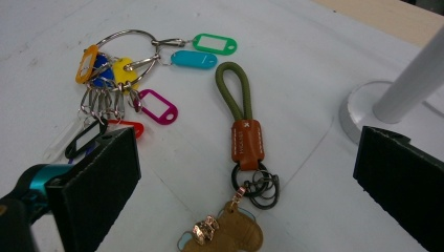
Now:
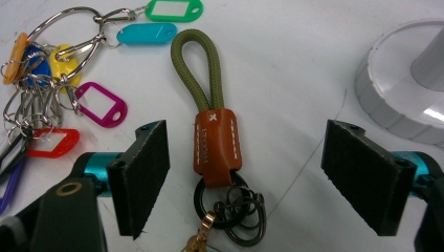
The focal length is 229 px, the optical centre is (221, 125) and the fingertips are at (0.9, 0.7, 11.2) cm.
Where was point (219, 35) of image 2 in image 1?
[248, 68]
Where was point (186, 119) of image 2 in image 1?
[223, 124]
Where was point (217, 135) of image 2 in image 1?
[249, 136]
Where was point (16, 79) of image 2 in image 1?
[88, 80]
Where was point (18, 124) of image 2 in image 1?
[93, 114]
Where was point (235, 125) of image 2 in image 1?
[260, 131]
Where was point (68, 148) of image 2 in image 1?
[137, 135]
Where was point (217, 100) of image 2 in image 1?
[248, 113]
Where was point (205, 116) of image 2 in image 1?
[241, 123]
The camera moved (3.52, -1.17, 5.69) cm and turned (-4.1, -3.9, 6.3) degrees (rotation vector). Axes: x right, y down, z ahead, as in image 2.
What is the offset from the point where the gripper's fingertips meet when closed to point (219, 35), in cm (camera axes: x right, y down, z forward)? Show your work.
Match in image 1: (248, 68)
Lens distortion: small
Corrected for the turn = (248, 68) rotated by (4.1, 3.9, -6.3) degrees = (257, 46)
Shift in x = 257 - 219 = 38 px
Pixels from centre = 257 - 221 = 36 px
Depth = (focal length * move right - pixels from centre * move ahead) / shift = (229 * 3.52 - 36 * 5.69) / 38 = (806.08 - 204.84) / 38 = 601.24 / 38 = 15.8 cm
Right of the camera = (x - centre x) * depth / focal length = (219 - 221) * 15.8 / 229 = -0.1 cm
Down from the camera = (y - centre y) * depth / focal length = (35 - 125) * 15.8 / 229 = -6.2 cm
From the fingertips = (right, down, depth) - fingertips = (-0.1, -6.2, 15.8) - (0.9, 0.7, 11.2) = (-1.0, -6.9, 4.6) cm
Between the fingers? no
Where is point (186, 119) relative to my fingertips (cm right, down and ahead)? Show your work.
Match in image 1: (223, 124)
Lens distortion: small
Corrected for the turn = (223, 124) rotated by (4.1, 3.9, -6.3) degrees = (238, 107)
Shift in x = 238 - 186 = 52 px
Pixels from centre = 238 - 221 = 17 px
Depth = (focal length * move right - pixels from centre * move ahead) / shift = (229 * 3.52 - 17 * 5.69) / 52 = (806.08 - 96.73) / 52 = 709.35 / 52 = 13.6 cm
Right of the camera = (x - centre x) * depth / focal length = (186 - 221) * 13.6 / 229 = -2.1 cm
Down from the camera = (y - centre y) * depth / focal length = (119 - 125) * 13.6 / 229 = -0.4 cm
From the fingertips = (right, down, depth) - fingertips = (-2.1, -0.4, 13.6) - (0.9, 0.7, 11.2) = (-3.0, -1.1, 2.4) cm
Between the fingers? no
